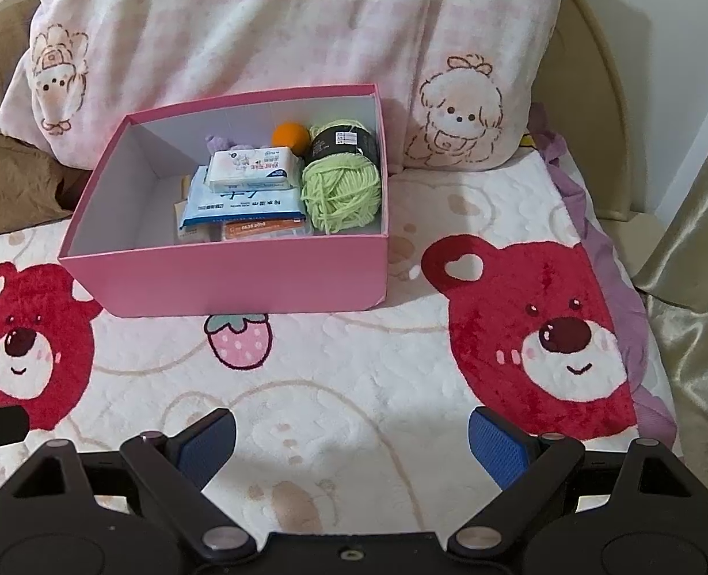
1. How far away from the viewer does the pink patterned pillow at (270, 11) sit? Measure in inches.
It's about 14.3 in away.
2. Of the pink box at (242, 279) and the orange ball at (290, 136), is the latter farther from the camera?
Yes.
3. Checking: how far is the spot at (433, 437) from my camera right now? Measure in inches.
12.4 in or so.
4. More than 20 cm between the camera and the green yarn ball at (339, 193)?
Yes.
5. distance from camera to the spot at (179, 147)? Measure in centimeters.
About 45.0 cm.
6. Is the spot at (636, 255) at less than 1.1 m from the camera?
Yes.
